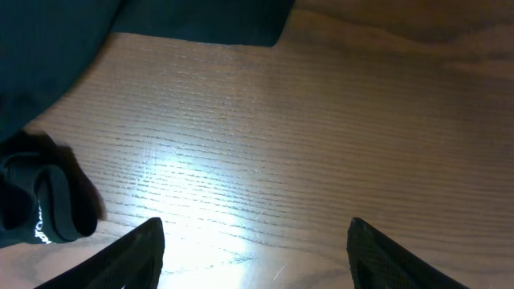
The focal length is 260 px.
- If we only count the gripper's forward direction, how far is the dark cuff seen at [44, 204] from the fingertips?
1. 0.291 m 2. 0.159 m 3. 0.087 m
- 3
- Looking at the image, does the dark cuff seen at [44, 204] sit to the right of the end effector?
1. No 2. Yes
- 1
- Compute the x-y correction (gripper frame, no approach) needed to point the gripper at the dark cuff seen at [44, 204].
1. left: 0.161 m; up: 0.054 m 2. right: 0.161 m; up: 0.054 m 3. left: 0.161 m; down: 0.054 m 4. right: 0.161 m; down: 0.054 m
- 3
